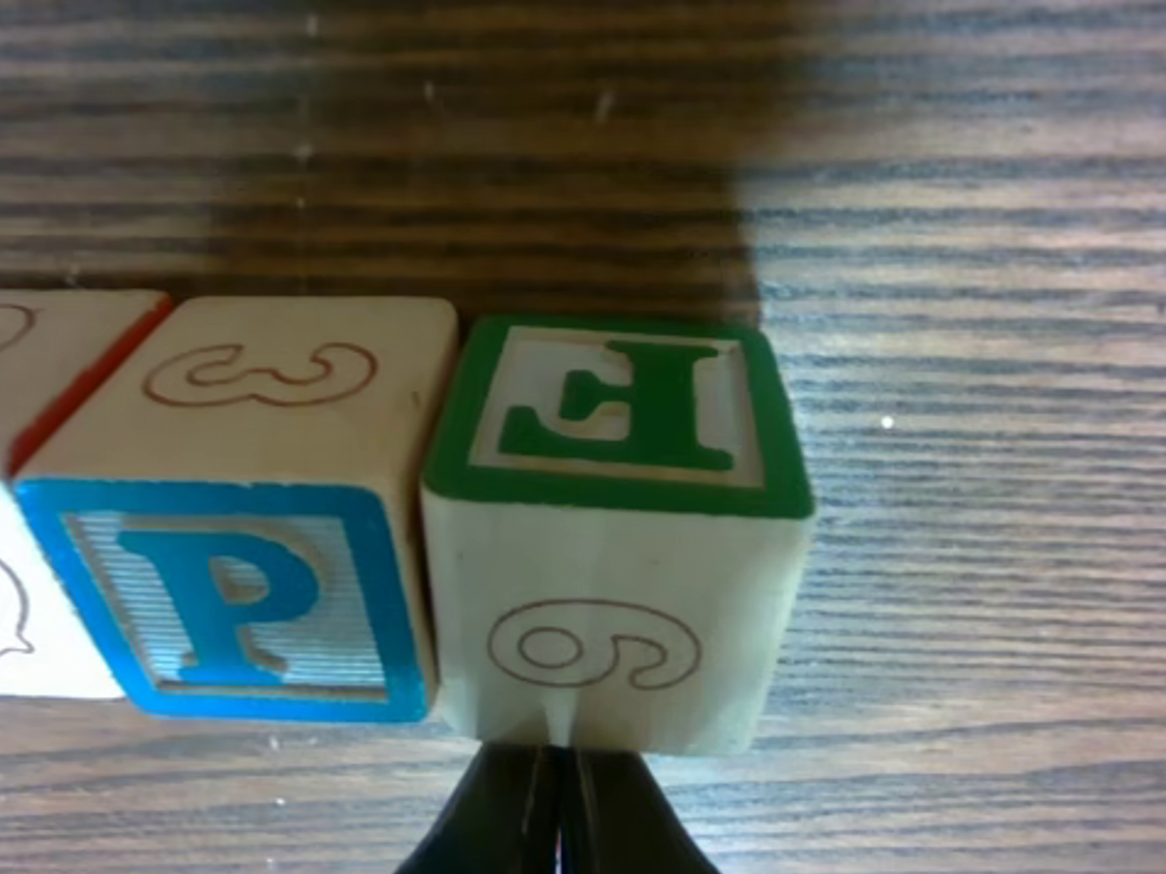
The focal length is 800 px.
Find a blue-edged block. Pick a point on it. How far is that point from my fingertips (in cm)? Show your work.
Where the fingertips would meet: pixel (552, 728), depth ~ 9.5 cm
Blue-edged block: pixel (138, 537), depth ~ 6.2 cm
Ahead = object depth - fingertip depth = 6.2 - 9.5 = -3.3 cm
Right of the fingertips ~ -3.2 cm
Down from the fingertips ~ -2.7 cm
Straight-line distance = sqrt(ahead**2 + right**2 + down**2) = sqrt((-3.3)**2 + (-3.2)**2 + (-2.7)**2) = 5.3 cm
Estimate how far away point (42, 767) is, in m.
0.14
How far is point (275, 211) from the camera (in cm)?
7.7
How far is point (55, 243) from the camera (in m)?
0.08
